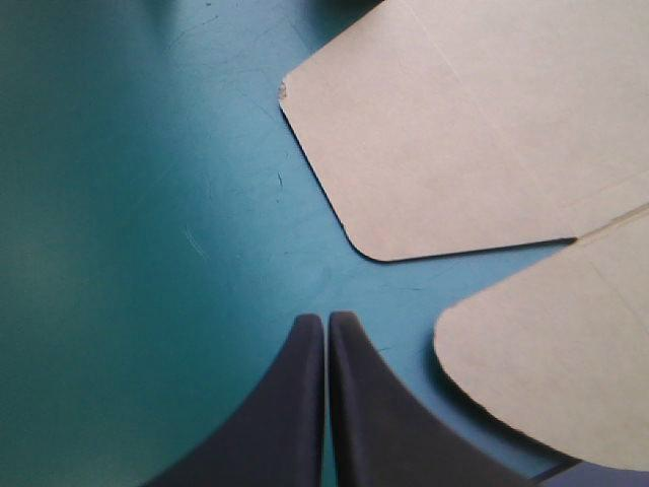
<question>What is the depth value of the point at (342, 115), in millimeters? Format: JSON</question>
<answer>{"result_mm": 276}</answer>
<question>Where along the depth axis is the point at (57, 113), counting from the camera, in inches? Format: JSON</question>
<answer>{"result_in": 11.2}</answer>
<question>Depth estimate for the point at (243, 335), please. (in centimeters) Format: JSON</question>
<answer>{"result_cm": 22.9}</answer>
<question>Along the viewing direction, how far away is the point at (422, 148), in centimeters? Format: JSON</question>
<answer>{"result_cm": 26.5}</answer>
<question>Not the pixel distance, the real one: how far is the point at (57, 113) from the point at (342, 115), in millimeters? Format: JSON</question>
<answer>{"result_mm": 161}</answer>
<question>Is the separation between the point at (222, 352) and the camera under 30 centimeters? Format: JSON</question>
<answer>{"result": true}</answer>
